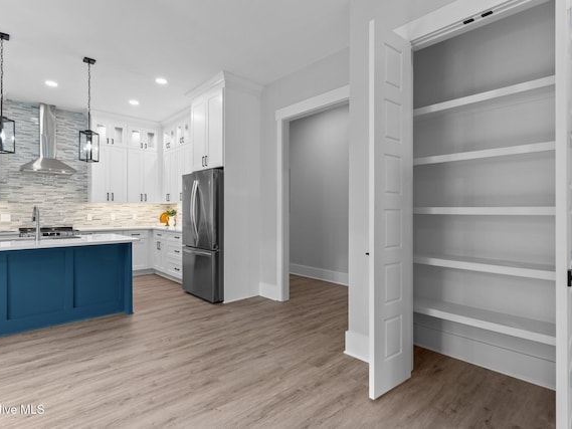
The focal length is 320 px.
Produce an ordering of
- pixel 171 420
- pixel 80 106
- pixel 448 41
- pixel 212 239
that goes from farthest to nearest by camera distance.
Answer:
pixel 80 106 > pixel 212 239 > pixel 448 41 > pixel 171 420

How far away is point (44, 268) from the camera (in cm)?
332

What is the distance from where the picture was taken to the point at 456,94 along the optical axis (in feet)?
8.86

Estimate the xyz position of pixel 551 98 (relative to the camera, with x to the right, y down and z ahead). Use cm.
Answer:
(181, -79, 226)

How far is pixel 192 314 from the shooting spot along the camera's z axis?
382 centimetres

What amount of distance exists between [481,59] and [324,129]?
336 cm

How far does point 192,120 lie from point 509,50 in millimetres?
3921

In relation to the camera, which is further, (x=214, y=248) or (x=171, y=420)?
(x=214, y=248)

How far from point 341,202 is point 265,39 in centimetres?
292

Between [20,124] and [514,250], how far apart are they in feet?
22.5

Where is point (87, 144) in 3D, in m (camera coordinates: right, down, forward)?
(-2.44, -0.87, 3.87)

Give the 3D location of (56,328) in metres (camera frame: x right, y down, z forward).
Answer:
(-2.43, 1.20, 3.32)

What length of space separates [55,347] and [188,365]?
1342 mm

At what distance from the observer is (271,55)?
147 inches

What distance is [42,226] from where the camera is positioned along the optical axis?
5349 millimetres

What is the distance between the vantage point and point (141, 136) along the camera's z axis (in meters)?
6.40

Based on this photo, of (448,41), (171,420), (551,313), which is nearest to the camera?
(171,420)

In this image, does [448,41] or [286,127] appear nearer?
[448,41]

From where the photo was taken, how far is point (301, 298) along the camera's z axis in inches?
179

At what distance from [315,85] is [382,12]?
135cm

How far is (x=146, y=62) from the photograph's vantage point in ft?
12.7

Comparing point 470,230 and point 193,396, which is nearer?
point 193,396

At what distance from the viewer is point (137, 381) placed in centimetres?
229
